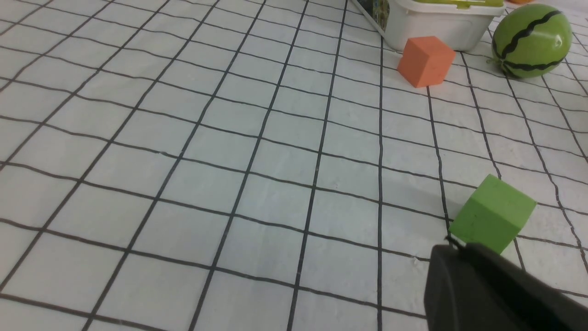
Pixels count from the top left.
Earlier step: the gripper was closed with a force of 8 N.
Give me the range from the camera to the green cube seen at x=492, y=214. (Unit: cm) 26.0
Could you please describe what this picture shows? A dark gripper reaches over a white surface with a grid of dark lines, with some colourful blocks, a white container and a striped green round object on it.
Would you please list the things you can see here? I can see a green block, an orange block, a striped green round object, part of a white container and a dark gripper on a white gridded surface.
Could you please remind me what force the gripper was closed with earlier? It was 8 N.
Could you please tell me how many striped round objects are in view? There is one striped round object.
